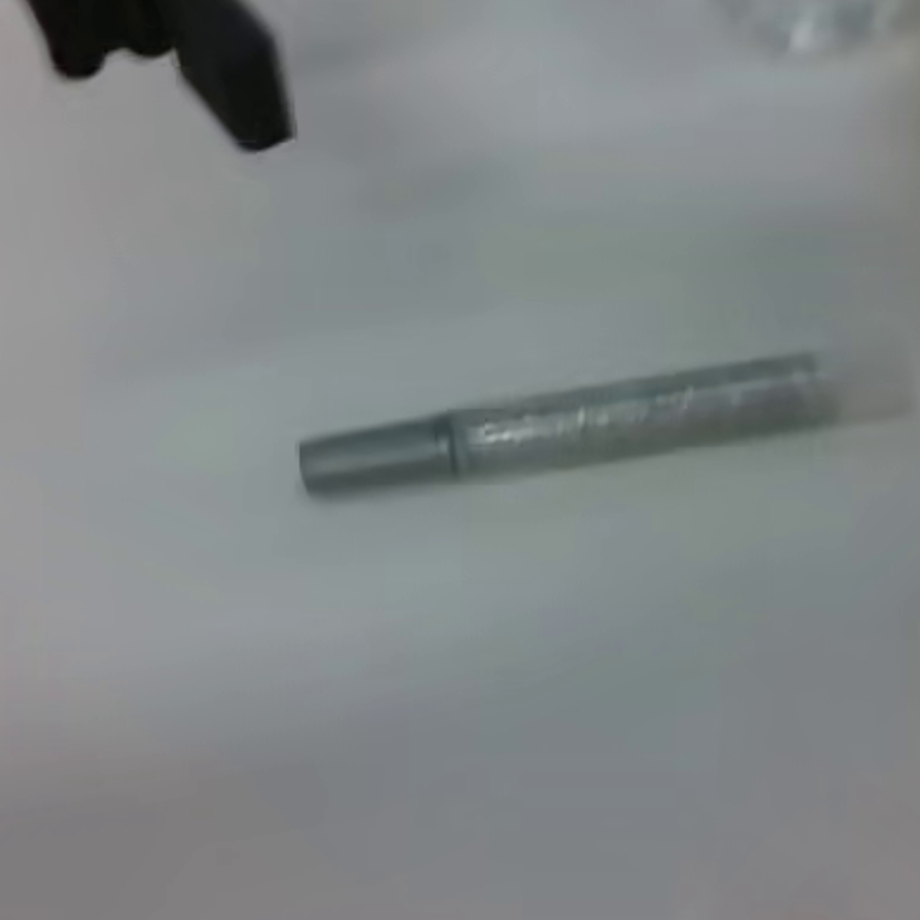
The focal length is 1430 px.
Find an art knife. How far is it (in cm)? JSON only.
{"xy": [571, 424], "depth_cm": 30.2}
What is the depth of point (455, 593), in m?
0.30
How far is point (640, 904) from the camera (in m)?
0.26
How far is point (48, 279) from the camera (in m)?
0.35
